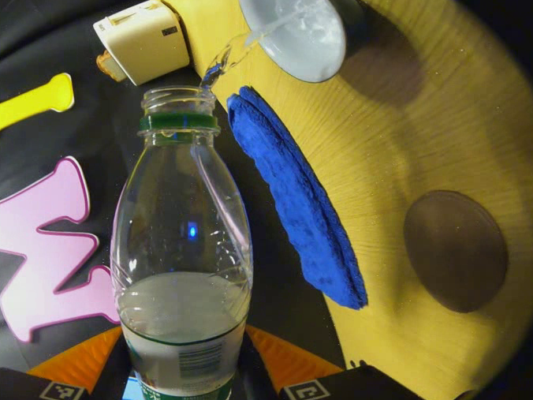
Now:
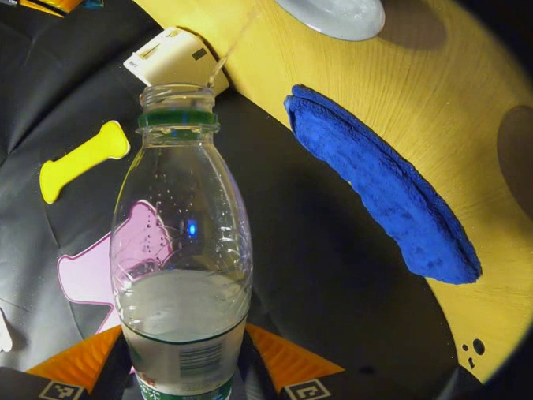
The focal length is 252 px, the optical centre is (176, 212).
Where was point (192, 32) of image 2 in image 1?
[171, 9]
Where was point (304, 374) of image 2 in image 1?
on the gripper
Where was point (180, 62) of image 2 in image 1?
[147, 35]
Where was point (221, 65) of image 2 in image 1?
[187, 45]
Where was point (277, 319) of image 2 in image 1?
hidden
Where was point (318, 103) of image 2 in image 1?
[259, 110]
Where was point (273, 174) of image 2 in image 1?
hidden
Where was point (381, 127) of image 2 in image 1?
[308, 149]
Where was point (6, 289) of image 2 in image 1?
out of view
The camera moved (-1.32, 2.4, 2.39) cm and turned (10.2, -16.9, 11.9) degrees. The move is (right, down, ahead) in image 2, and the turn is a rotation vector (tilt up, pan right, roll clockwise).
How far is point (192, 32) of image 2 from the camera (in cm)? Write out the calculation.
Same point in image 1: (171, 9)
Lens distortion: too large to triangulate
Depth by eye ~ 36.0 cm
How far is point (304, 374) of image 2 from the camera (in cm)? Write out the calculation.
Same point in image 1: it moves with the camera, so can't triangulate
Depth by eye ~ 7.4 cm
